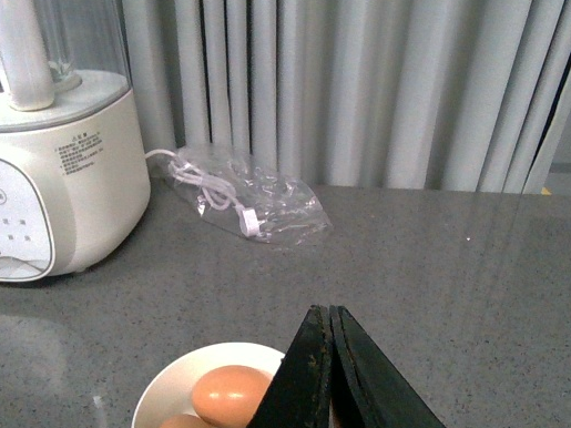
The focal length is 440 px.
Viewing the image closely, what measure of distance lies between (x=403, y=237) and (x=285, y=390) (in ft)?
1.594

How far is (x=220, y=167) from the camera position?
0.587 metres

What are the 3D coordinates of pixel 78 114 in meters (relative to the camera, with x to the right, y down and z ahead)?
(-0.179, -0.086, 0.379)

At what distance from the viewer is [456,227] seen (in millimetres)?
559

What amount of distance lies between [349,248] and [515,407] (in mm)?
233

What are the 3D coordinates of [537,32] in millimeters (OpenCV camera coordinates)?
(299, -216, 525)

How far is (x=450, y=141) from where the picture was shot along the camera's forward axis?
645 mm

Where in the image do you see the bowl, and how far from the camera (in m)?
[161,397], 0.285 m

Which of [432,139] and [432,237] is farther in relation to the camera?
[432,139]

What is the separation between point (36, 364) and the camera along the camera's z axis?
0.355m

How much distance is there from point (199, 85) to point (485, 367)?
447 millimetres

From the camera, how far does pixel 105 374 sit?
0.348 meters

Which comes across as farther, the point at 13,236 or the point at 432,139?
the point at 432,139

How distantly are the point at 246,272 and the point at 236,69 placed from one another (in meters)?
0.257

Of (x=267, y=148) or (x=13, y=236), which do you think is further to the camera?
(x=267, y=148)

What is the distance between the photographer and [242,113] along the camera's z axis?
588mm

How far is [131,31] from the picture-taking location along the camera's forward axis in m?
0.540

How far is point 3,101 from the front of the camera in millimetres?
381
